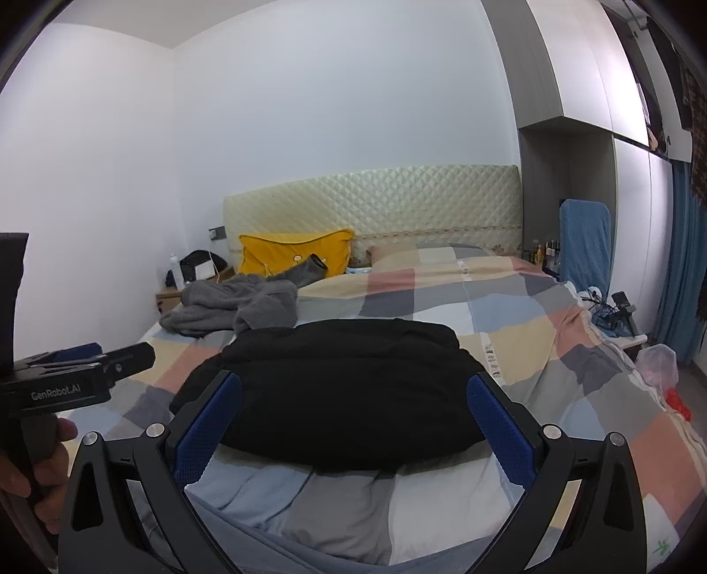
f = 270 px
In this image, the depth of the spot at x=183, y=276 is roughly 148.6cm.
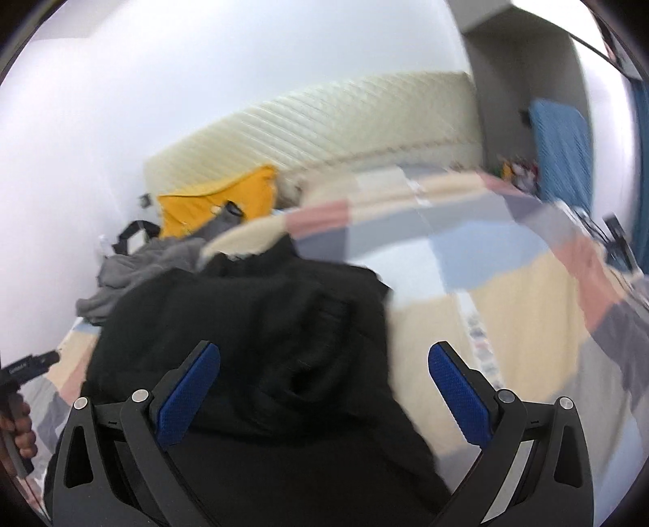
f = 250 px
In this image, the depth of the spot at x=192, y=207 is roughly 100.0cm.
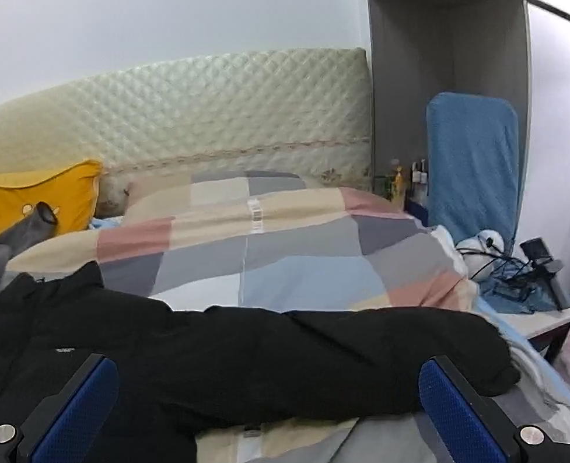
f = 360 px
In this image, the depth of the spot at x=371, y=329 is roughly 43.4cm.
